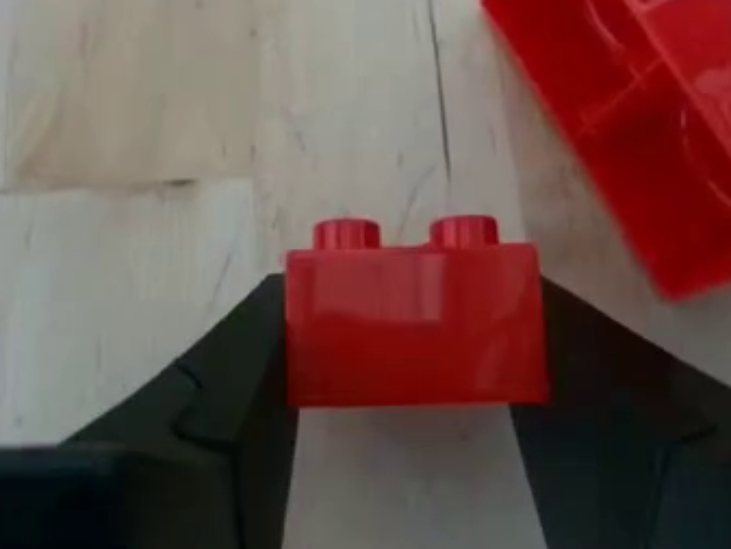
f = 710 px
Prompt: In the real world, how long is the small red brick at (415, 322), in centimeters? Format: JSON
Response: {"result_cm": 3.2}

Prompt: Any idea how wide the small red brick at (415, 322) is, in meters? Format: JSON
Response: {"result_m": 0.019}

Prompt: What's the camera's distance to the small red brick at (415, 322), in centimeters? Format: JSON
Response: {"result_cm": 8.5}

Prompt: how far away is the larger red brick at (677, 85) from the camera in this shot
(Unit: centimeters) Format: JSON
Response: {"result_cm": 9.6}

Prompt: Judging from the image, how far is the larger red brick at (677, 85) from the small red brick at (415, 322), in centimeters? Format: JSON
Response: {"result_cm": 4.9}

